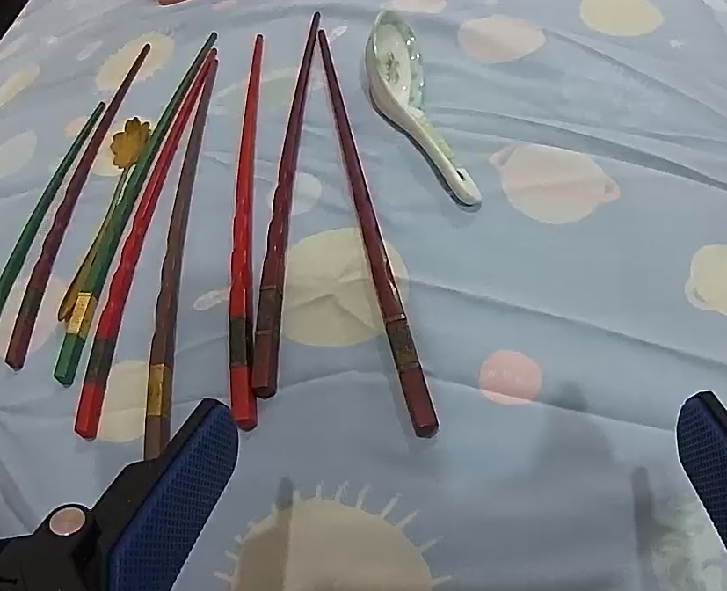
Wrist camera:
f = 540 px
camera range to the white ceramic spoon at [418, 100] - 246 mm
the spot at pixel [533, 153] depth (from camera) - 216 mm
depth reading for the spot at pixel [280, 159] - 242 mm
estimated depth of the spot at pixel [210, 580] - 149 mm
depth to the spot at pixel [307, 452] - 167 mm
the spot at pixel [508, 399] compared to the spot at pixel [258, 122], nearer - The spot at pixel [508, 399]
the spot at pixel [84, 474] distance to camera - 175 mm
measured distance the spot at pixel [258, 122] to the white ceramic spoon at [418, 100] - 80 mm
